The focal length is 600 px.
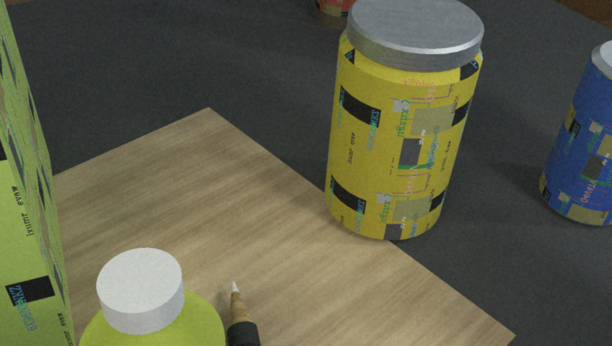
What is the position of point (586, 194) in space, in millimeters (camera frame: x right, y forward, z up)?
(197, 426, -15)

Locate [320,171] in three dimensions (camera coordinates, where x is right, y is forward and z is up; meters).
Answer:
(0.011, 0.475, 0.001)

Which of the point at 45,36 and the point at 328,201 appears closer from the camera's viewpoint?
the point at 328,201

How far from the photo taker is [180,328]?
0.226m

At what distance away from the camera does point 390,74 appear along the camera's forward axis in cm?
33.5

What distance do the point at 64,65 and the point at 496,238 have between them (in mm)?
418

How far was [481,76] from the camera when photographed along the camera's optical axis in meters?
0.598

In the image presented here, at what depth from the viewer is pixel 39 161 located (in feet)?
1.239

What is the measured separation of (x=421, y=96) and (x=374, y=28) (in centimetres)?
4.6

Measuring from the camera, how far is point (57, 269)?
34.0 centimetres

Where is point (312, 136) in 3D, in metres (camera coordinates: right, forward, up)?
(0.006, 0.509, 0.031)

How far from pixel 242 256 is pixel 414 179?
0.125 m

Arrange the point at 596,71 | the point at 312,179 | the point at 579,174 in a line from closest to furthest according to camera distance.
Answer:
the point at 596,71 → the point at 579,174 → the point at 312,179

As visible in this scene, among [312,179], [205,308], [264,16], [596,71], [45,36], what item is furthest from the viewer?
[264,16]

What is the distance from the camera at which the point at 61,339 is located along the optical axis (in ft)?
1.071

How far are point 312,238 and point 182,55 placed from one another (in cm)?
27.1

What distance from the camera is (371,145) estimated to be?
0.368 m

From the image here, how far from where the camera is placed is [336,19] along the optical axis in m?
0.648

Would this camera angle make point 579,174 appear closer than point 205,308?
No

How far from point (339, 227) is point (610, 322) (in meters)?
0.183

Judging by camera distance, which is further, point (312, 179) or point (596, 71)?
point (312, 179)

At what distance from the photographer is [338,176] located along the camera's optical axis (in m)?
0.404

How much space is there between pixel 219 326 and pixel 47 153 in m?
0.277
